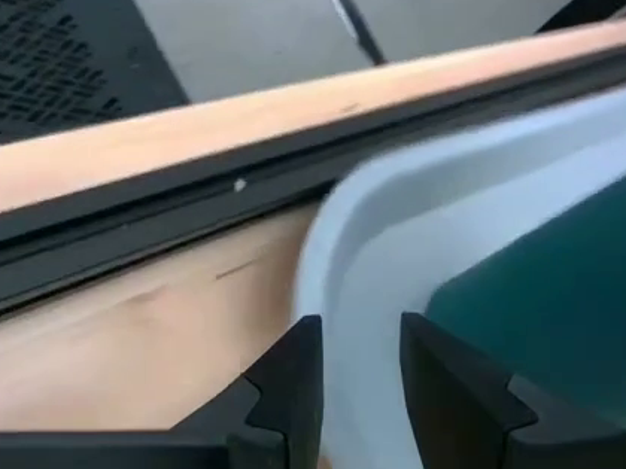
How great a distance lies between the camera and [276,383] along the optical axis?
0.071 meters

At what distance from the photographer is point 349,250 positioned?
15.8 cm

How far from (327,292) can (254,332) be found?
28mm

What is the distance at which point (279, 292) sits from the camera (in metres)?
0.160

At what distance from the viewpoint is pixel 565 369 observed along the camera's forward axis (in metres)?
0.107

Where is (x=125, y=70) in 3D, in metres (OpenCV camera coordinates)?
(-0.176, -0.154, 0.458)

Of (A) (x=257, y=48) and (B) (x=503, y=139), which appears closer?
(B) (x=503, y=139)

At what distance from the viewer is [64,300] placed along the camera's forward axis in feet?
0.432

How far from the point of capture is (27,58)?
0.424 meters

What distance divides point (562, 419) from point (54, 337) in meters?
0.121

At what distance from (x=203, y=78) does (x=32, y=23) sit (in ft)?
2.376

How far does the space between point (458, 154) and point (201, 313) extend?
0.110 metres

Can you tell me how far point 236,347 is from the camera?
0.147 metres

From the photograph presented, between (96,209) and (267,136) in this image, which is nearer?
(96,209)

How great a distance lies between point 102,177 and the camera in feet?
0.478

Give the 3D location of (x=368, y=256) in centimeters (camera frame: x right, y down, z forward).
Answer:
(1.9, 0.8, 16.5)

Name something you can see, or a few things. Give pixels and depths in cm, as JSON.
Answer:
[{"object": "cup", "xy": [610, 322], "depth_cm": 9.7}]

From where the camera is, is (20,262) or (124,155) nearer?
(20,262)
